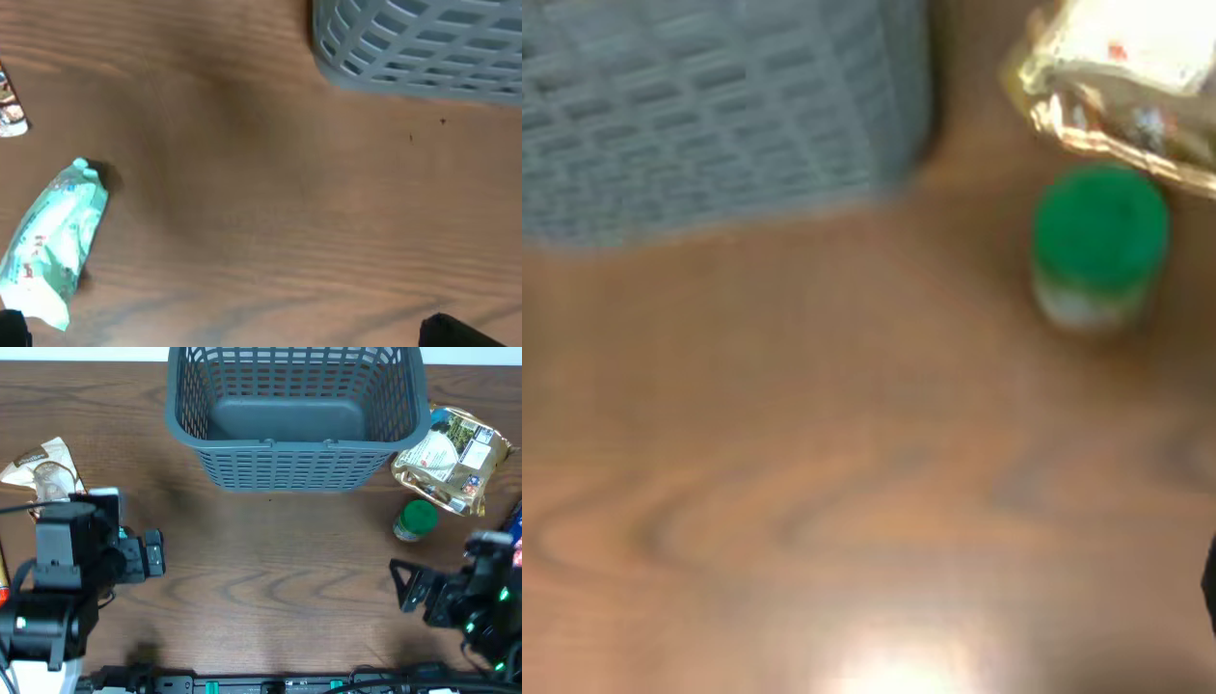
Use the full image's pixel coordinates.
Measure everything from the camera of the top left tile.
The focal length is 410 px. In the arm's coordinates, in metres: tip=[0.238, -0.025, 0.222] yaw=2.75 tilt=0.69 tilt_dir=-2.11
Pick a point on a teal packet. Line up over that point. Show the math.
Teal packet: pixel (52, 246)
Spot straight below the gripper: (184, 298)
Gap right in the picture ≈ -0.092 m
Gap up in the picture ≈ 0.034 m
Picture right, in the arm's axes = (cos(yaw), sin(yaw)) = (cos(2.75), sin(2.75)) = (-0.924, 0.382)
Picture up, in the arm's axes = (-sin(yaw), cos(yaw)) = (-0.382, -0.924)
Move = gap right · picture right + gap up · picture up = -0.092 · (-0.924, 0.382) + 0.034 · (-0.382, -0.924) = (0.072, -0.067) m
New position = tip + move = (0.238, -0.025) + (0.072, -0.067) = (0.310, -0.092) m
Length of the move = √(0.072² + (-0.067)²) = 0.098 m
Lined up before the move (within 0.02 m)? 0.098 ≥ 0.02, so no
